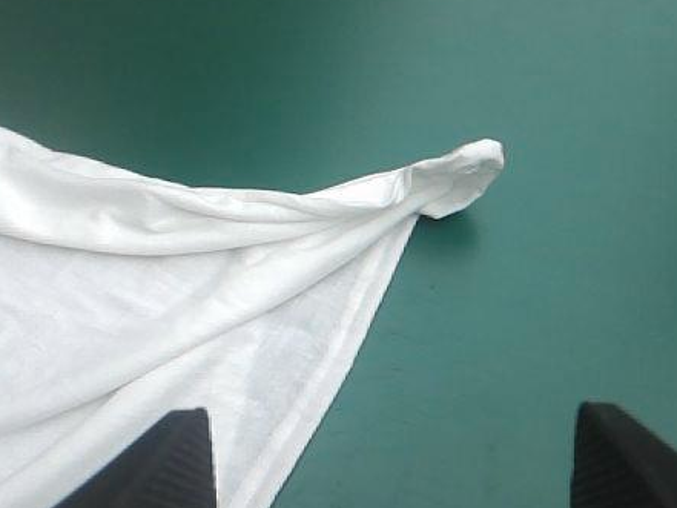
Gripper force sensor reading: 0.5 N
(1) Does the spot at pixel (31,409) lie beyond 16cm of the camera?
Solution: yep
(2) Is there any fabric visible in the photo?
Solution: Yes, there is fabric visible in the photo.
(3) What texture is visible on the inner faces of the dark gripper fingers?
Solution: The dark gripper fingers have a ridged texture.
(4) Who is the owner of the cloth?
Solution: The photo does not show who owns the cloth, so this cannot be determined.
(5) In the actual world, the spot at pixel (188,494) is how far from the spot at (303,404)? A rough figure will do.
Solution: 30cm
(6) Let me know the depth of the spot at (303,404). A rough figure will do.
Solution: 41cm
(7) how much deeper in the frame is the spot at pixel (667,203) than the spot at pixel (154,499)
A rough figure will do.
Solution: 37cm
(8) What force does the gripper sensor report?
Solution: 0.5 N
